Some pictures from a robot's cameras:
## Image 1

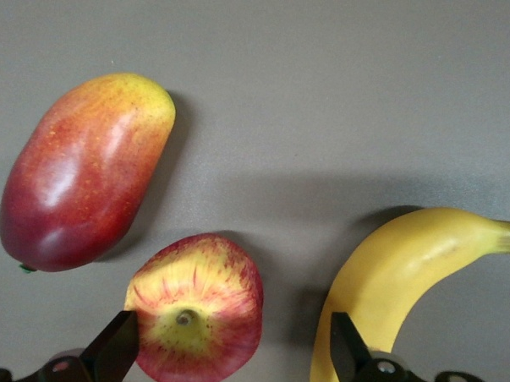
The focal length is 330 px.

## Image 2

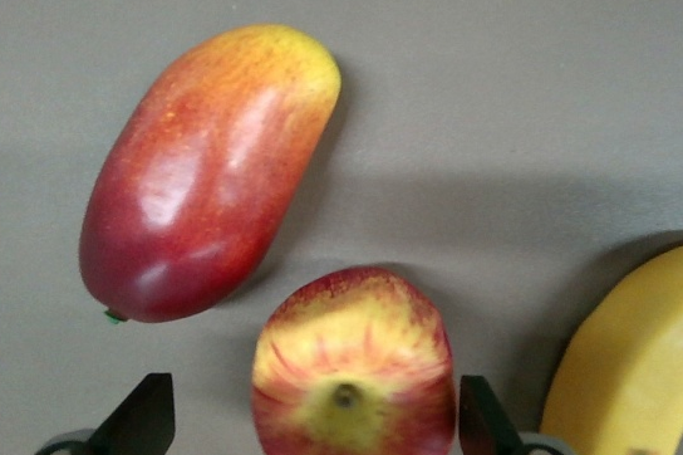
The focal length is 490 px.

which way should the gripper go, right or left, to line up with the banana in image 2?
right

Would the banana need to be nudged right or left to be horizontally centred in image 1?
left

